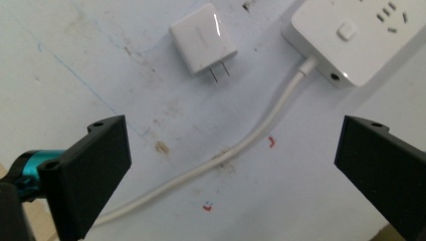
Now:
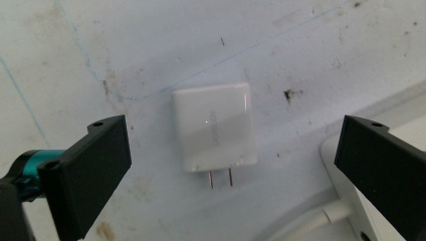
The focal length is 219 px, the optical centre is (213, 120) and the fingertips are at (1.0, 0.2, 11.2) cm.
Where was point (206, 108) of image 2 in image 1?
[192, 27]
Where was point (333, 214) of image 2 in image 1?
[305, 69]
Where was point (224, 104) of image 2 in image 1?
[202, 20]
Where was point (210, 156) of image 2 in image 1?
[206, 55]
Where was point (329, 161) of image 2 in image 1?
[289, 36]
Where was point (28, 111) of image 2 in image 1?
[86, 86]
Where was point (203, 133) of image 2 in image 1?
[196, 43]
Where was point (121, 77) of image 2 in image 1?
[134, 41]
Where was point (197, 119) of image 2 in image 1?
[189, 37]
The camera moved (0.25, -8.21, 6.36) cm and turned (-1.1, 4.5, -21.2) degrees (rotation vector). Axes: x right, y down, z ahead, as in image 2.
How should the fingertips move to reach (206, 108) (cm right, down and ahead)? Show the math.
Match in image 1: (192, 27)
Lens distortion: small
With the camera's turn undone = (192, 27) rotated by (1.1, -4.5, 21.2) degrees = (211, 17)
Parallax in y = 17 - 108 = -91 px
Pixels from centre = 17 - 120 = -103 px
Depth = (focal length · move down - pixels from centre · move ahead) / parallax = (219 · (-8.21) - (-103) · 6.36) / (-91) = (-1797.99 - (-655.08)) / (-91) = -1142.91 / (-91) = 12.6 cm
Right of the camera = (x - centre x) · depth / focal length = (206 - 213) · 12.6 / 219 = -0.4 cm
Down from the camera = (y - centre y) · depth / focal length = (108 - 120) · 12.6 / 219 = -0.7 cm
From the fingertips = (right, down, depth) - fingertips = (-0.4, -0.7, 12.6) - (1.0, 0.2, 11.2) = (-1.4, -0.9, 1.4) cm
Between the fingers? no
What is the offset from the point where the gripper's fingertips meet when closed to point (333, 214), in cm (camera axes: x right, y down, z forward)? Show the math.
Match in image 1: (305, 69)
Lens distortion: small
With the camera's turn undone = (305, 69) rotated by (1.1, -4.5, 21.2) degrees = (298, 99)
Parallax in y = 99 - 214 = -115 px
Pixels from centre = 99 - 120 = -21 px
Depth = (focal length · move down - pixels from centre · move ahead) / parallax = (219 · (-8.21) - (-21) · 6.36) / (-115) = (-1797.99 - (-133.56)) / (-115) = -1664.43 / (-115) = 14.5 cm
Right of the camera = (x - centre x) · depth / focal length = (333 - 213) · 14.5 / 219 = 7.9 cm
Down from the camera = (y - centre y) · depth / focal length = (214 - 120) · 14.5 / 219 = 6.2 cm
From the fingertips = (right, down, depth) - fingertips = (7.9, 6.2, 14.5) - (1.0, 0.2, 11.2) = (6.9, 6.0, 3.3) cm
Between the fingers? no
